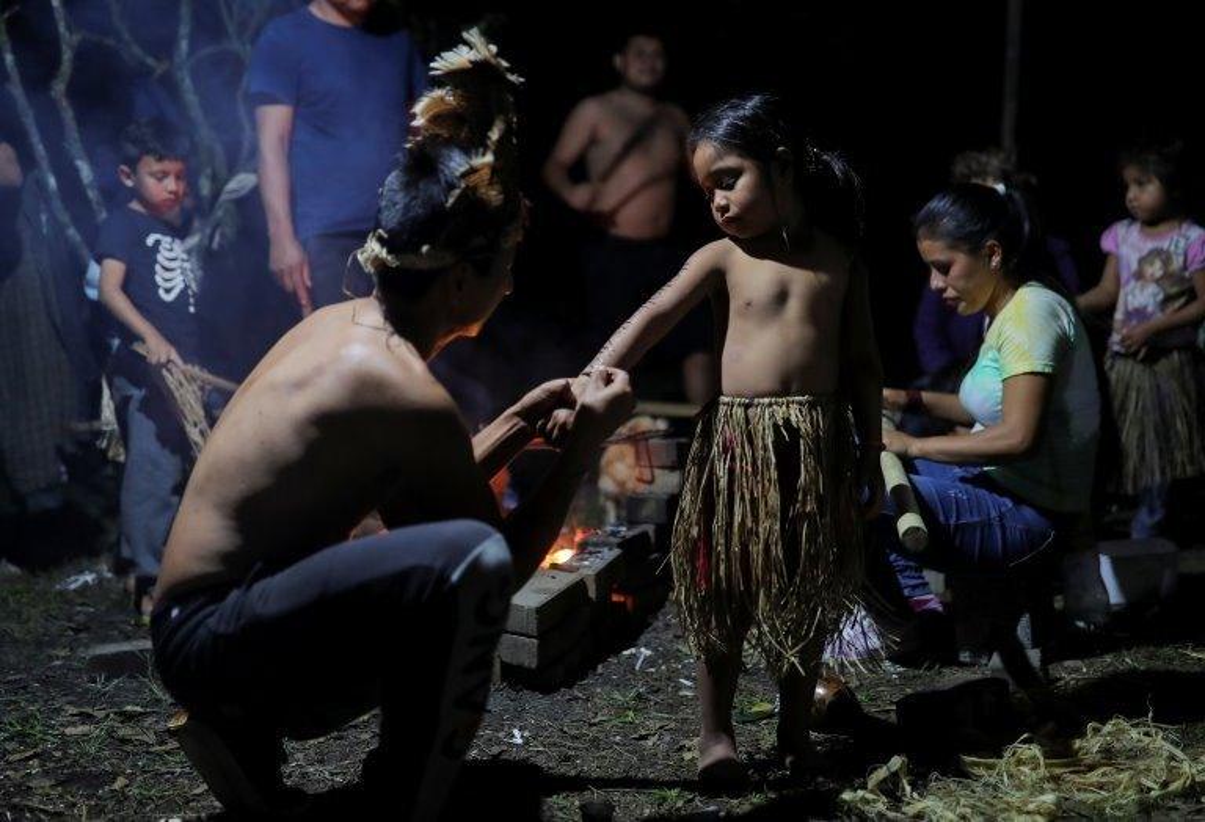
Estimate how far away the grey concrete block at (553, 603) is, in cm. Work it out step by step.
Endpoints: (505, 628), (584, 577)
Physical size: about 32.5 cm
Size in pixels = sqrt((584 - 505)^2 + (628 - 577)^2) = 94 px
Focal length: about 1250 px
Depth = focal length * physical size / size in pixels = 1250 * 32.5 / 94 = 432.2 cm
